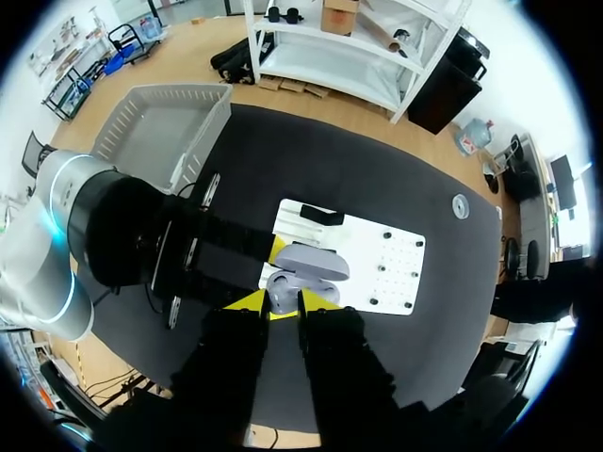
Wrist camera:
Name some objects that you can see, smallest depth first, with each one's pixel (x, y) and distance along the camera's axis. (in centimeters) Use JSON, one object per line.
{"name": "white pegboard", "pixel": [384, 262], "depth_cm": 32.6}
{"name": "grey plastic crate", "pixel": [162, 136], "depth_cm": 37.1}
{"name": "black bag", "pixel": [234, 64], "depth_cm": 115.6}
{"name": "white metal shelf", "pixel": [325, 66], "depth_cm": 120.7}
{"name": "cardboard box", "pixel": [319, 91], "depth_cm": 126.3}
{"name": "cardboard box", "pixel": [296, 86], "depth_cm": 126.5}
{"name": "cardboard box", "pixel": [268, 82], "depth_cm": 127.4}

